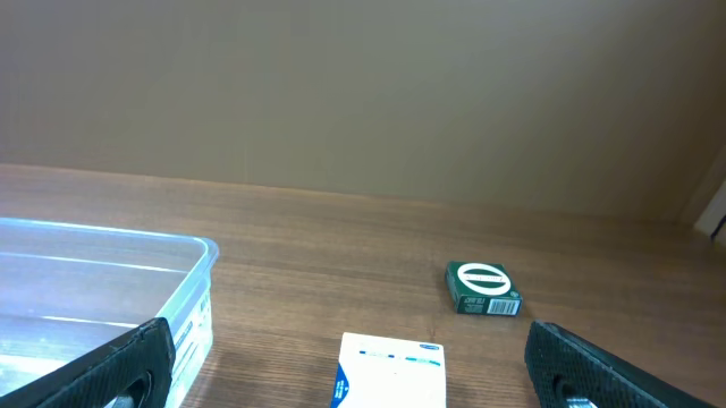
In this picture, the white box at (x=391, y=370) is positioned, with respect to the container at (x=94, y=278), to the right.
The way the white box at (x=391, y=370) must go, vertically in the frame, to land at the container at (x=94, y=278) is up.
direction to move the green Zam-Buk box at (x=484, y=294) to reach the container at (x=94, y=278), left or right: left
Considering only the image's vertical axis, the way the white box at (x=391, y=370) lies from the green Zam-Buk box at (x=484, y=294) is down.
